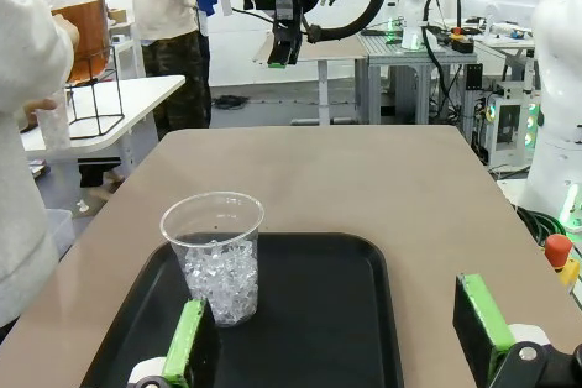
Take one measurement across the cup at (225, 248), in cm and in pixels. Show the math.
Physical size ≈ 12.5 cm
Edge pixels: (199, 194), (255, 311)
Size in pixels = √((255 − 199)² + (311 − 194)²) = 130 px
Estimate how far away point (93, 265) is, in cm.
48.2
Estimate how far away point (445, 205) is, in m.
0.597
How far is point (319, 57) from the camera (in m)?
2.196
